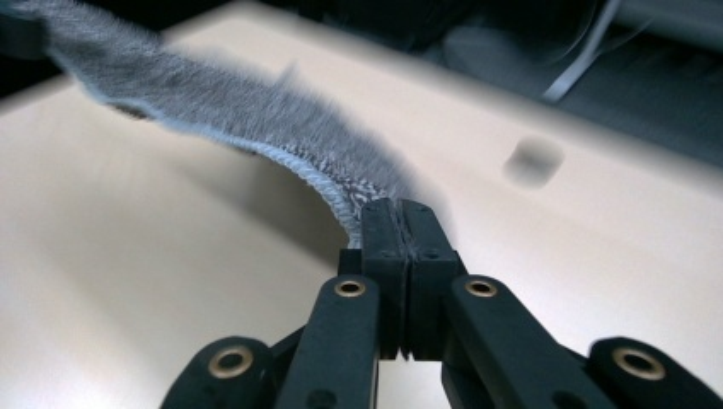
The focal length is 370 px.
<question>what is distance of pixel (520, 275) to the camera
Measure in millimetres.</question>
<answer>278 millimetres</answer>
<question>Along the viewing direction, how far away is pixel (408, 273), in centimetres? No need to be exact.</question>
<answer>8 centimetres</answer>
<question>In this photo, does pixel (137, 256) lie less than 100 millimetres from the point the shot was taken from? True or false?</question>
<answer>false</answer>
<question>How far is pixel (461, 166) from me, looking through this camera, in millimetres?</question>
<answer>347 millimetres</answer>
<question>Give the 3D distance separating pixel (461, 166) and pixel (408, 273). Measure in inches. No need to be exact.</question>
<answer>11 inches</answer>
